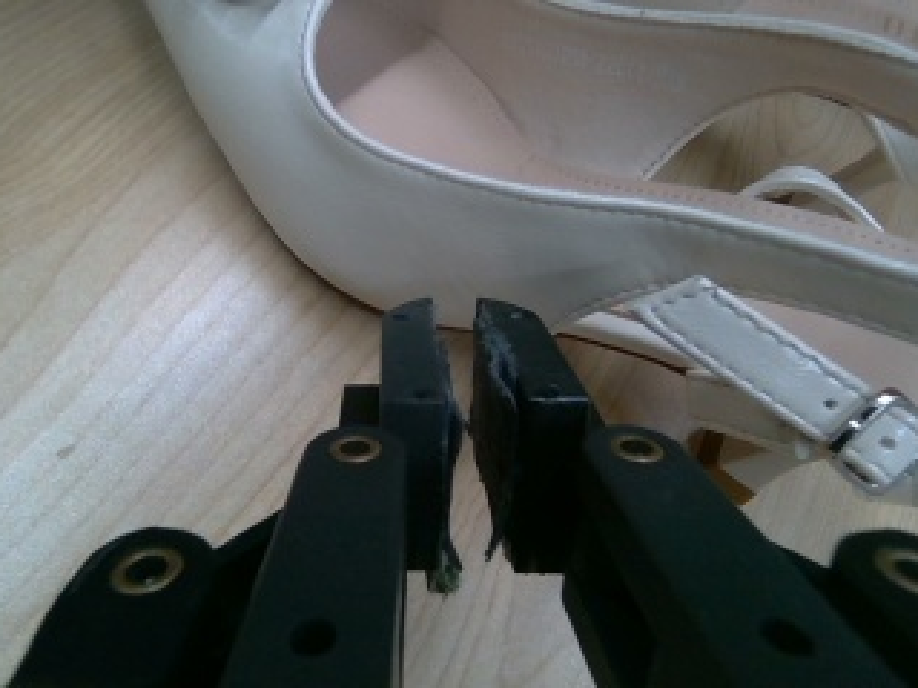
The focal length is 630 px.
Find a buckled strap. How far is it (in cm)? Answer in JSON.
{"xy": [867, 422], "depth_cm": 8.0}
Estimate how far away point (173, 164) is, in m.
0.14
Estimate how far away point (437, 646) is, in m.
0.12
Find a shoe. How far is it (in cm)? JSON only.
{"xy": [446, 133], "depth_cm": 16.6}
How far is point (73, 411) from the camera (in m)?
0.12
